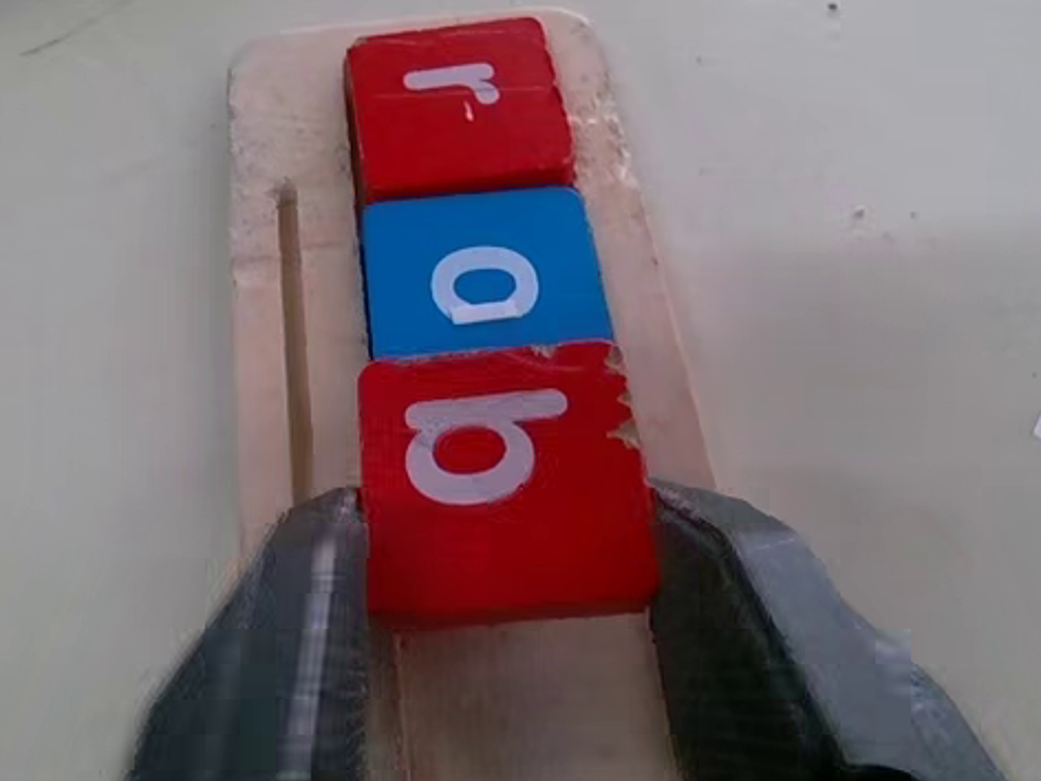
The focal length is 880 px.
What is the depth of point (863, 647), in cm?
6.5
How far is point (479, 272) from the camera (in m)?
0.120
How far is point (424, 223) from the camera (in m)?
0.124
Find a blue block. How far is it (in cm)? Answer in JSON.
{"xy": [492, 270], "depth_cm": 12.0}
